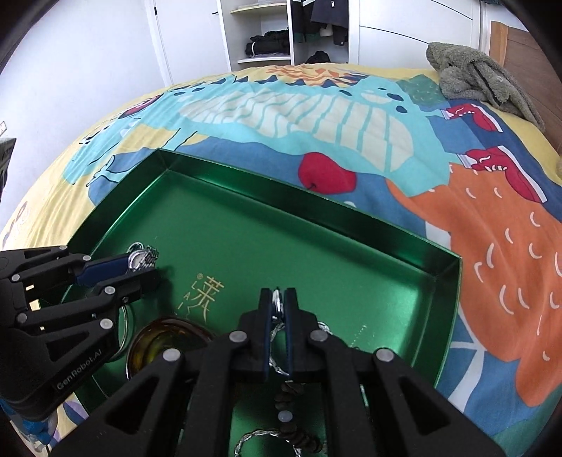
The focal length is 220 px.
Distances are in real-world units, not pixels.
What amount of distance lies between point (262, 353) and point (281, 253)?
0.292 feet

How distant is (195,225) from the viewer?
0.175 metres

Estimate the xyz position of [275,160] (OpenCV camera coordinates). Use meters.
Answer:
(-0.003, -0.076, 0.207)

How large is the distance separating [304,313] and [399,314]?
0.239 feet

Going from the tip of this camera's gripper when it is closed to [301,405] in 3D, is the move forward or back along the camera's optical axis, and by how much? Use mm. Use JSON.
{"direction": "back", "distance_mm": 36}

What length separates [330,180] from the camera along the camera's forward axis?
18.0 cm

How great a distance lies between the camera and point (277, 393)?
0.100m

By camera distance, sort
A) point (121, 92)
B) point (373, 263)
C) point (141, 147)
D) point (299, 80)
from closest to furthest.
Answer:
point (373, 263)
point (141, 147)
point (299, 80)
point (121, 92)

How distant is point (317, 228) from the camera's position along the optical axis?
16.0cm

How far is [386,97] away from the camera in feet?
1.114

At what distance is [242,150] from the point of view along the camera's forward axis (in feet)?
0.738

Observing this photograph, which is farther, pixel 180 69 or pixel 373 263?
pixel 180 69

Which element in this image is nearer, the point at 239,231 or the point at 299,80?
the point at 239,231

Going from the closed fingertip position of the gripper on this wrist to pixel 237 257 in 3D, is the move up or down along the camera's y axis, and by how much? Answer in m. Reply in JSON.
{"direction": "up", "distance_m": 0.021}

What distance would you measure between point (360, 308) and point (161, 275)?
5.78 inches

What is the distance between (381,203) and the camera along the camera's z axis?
0.524ft

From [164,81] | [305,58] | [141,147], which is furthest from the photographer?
[164,81]

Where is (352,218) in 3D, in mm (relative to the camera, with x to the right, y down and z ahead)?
(49, -12, 137)

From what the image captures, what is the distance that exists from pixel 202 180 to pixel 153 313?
5.30 inches

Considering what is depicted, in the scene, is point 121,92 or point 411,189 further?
point 121,92

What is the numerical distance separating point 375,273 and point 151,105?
697 millimetres

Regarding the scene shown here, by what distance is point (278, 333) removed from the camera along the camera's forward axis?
0.406ft

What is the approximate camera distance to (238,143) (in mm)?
235

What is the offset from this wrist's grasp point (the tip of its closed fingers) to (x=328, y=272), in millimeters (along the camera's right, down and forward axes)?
(33, -12, 11)

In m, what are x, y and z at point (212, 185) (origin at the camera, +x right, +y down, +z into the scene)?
(-0.064, -0.050, 0.201)

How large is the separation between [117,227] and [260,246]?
0.163m

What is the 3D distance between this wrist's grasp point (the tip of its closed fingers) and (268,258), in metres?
0.032
